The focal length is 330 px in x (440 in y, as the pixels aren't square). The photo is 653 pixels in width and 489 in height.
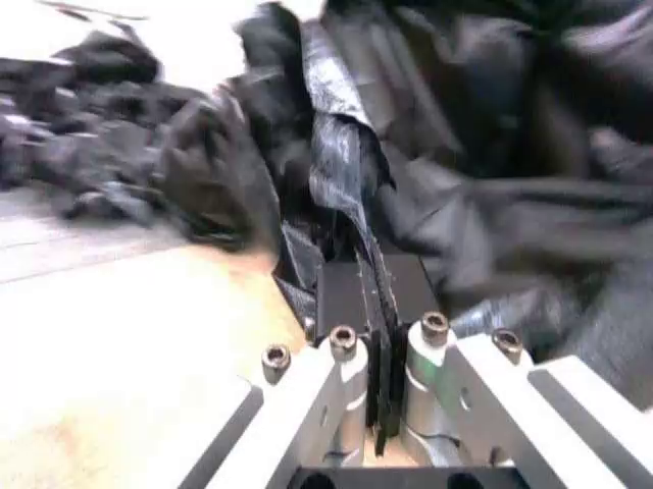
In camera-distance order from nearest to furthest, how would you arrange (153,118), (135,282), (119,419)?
(119,419) → (135,282) → (153,118)

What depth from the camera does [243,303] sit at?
699 mm

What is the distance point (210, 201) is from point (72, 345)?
0.36 meters

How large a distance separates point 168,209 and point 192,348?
33.1cm

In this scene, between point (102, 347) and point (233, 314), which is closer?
point (102, 347)

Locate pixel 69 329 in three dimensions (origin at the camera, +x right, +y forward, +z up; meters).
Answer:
(-0.413, 0.532, -0.101)

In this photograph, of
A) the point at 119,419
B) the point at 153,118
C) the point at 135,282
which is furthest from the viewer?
the point at 153,118

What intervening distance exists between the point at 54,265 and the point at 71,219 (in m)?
0.14

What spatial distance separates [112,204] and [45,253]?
0.15 m

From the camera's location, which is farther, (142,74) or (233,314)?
(142,74)

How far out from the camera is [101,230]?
2.428ft

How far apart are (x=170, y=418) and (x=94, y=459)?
0.10m

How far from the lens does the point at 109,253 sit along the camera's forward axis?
2.288 feet

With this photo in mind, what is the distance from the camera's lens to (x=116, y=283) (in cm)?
63.8

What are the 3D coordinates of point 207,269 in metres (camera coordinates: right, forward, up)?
(-0.261, 0.743, -0.038)

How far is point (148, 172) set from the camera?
2.621ft

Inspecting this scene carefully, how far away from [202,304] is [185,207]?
8.37 inches

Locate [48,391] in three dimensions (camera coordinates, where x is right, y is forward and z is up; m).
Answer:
(-0.377, 0.447, -0.148)

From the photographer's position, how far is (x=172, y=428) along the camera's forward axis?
0.46 m

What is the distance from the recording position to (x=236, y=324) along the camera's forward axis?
2.130 ft

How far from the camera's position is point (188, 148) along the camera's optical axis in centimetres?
76.9

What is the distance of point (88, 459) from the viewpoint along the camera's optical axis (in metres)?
0.40

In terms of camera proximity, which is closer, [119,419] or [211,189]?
[119,419]
